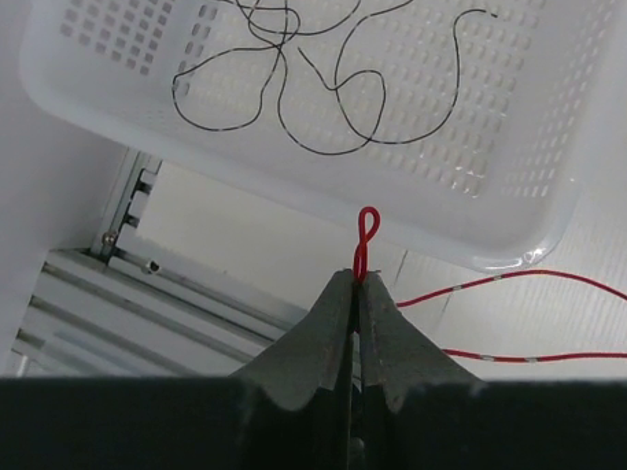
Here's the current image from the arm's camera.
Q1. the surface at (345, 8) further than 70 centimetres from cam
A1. no

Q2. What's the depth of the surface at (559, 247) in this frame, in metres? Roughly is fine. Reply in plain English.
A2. The estimated depth of the surface at (559, 247) from the camera is 0.37 metres.

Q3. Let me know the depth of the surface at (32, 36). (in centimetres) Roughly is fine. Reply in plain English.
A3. The estimated depth of the surface at (32, 36) from the camera is 35 centimetres.

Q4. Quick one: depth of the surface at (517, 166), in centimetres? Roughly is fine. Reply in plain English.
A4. The distance from the camera to the surface at (517, 166) is 34 centimetres.

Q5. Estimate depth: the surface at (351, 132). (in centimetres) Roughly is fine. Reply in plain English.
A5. From the lens, the surface at (351, 132) is about 40 centimetres away.

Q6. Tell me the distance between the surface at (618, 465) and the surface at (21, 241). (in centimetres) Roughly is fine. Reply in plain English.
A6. The surface at (618, 465) and the surface at (21, 241) sit about 48 centimetres from each other.

